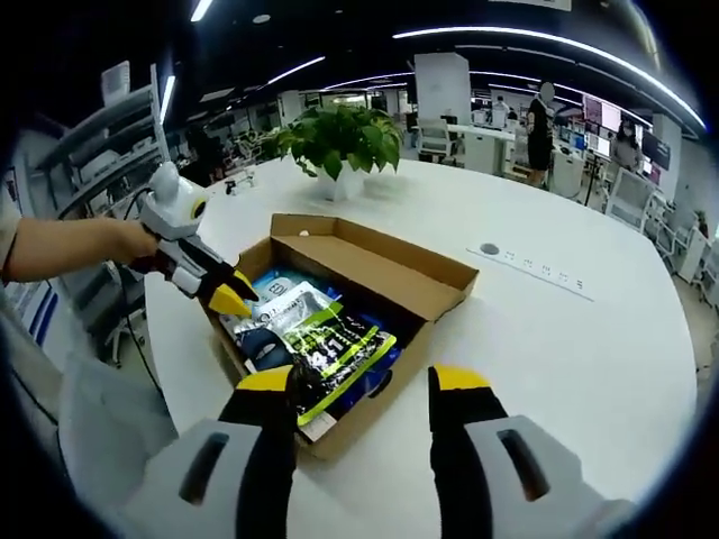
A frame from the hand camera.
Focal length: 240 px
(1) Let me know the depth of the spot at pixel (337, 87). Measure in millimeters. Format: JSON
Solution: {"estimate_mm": 4944}
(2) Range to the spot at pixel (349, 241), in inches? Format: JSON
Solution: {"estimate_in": 18.0}
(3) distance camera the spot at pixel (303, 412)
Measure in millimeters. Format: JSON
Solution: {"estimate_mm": 162}
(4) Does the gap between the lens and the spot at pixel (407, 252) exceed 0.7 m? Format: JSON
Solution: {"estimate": false}
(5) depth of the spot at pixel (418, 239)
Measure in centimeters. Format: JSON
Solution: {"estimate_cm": 47.9}
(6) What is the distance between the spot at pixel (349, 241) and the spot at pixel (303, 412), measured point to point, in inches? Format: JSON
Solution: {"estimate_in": 13.3}
